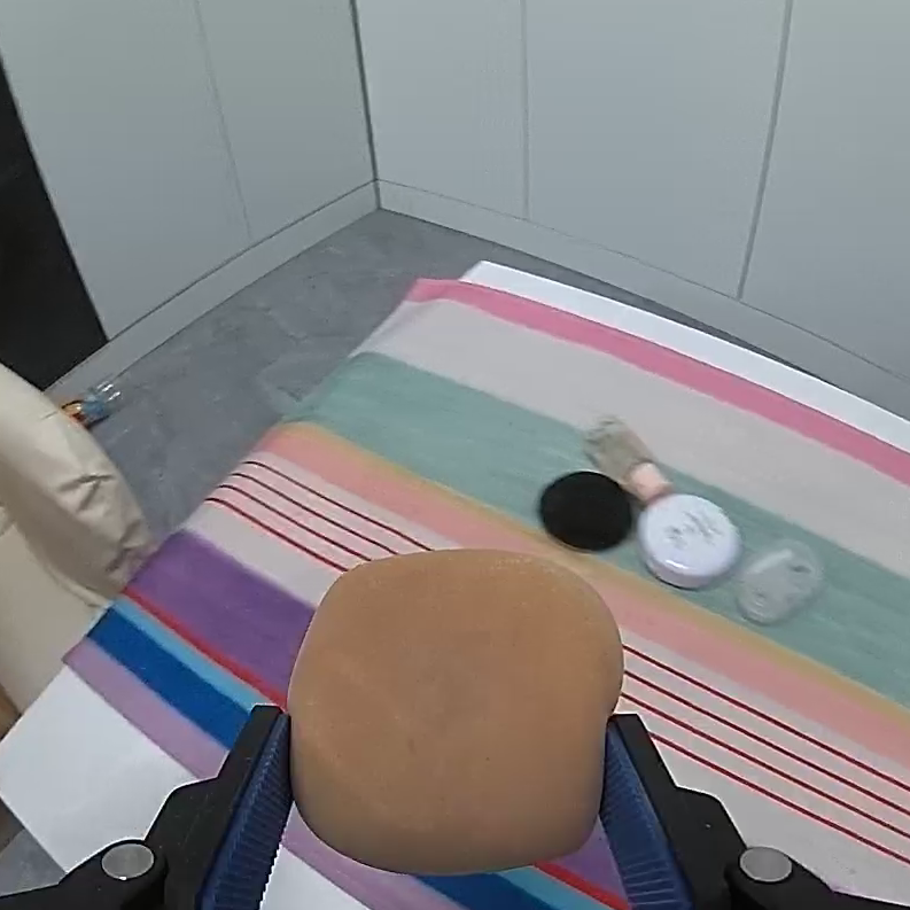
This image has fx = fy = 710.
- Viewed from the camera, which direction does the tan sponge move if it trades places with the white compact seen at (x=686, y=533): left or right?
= right
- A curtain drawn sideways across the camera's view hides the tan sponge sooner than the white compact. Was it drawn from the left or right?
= left
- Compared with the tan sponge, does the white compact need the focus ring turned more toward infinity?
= yes
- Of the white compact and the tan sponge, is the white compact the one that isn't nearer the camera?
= yes
